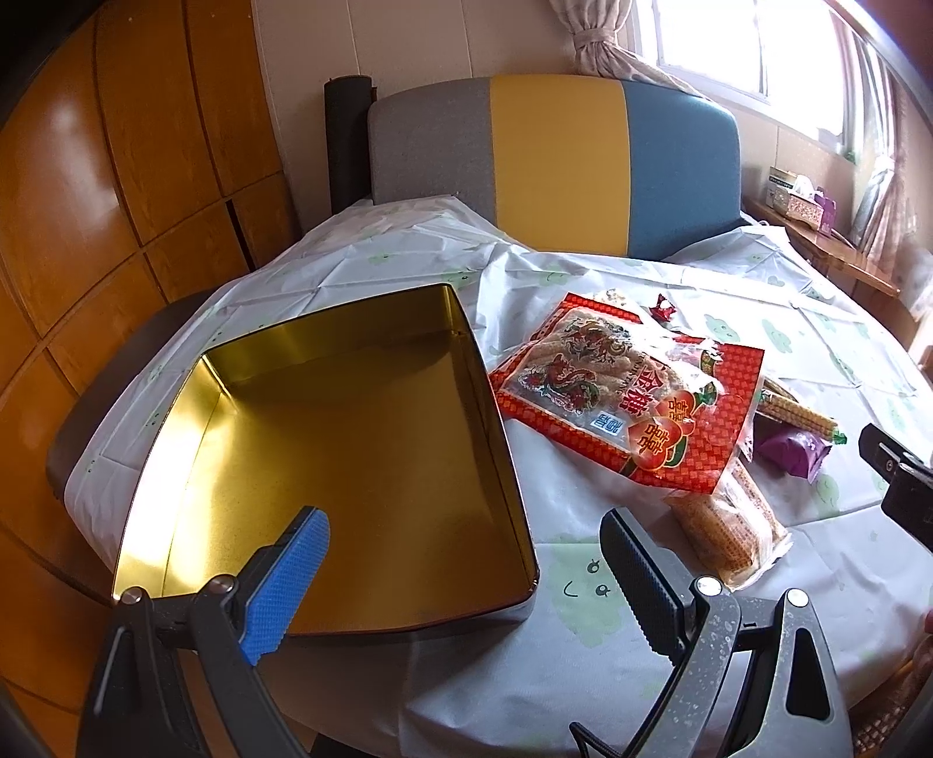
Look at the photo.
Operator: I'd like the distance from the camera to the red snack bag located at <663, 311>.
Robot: Roughly 333 mm.
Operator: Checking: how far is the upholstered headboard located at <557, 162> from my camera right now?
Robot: Roughly 764 mm.
